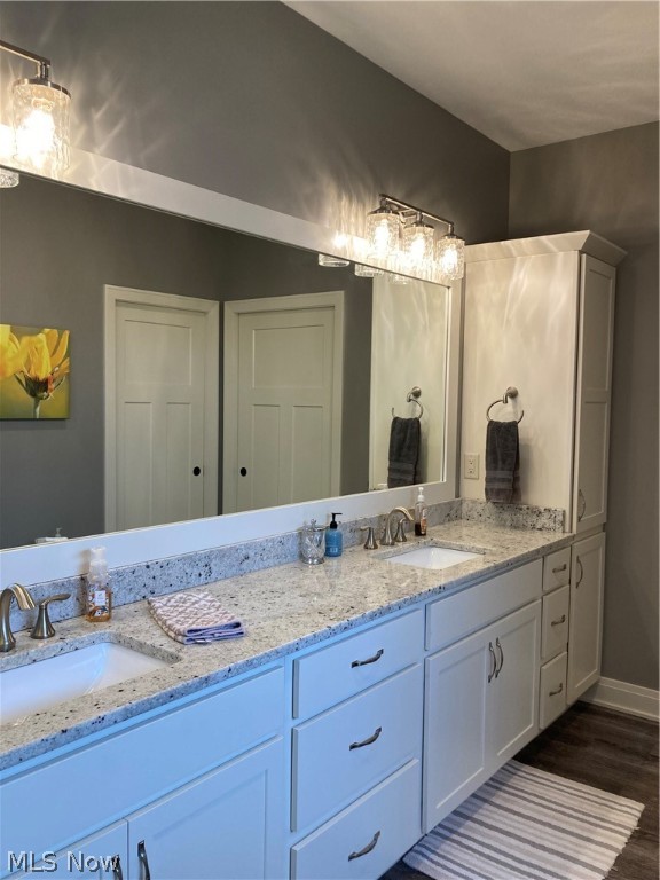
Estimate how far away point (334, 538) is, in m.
2.55
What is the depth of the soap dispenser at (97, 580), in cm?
179.9
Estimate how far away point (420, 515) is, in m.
2.98
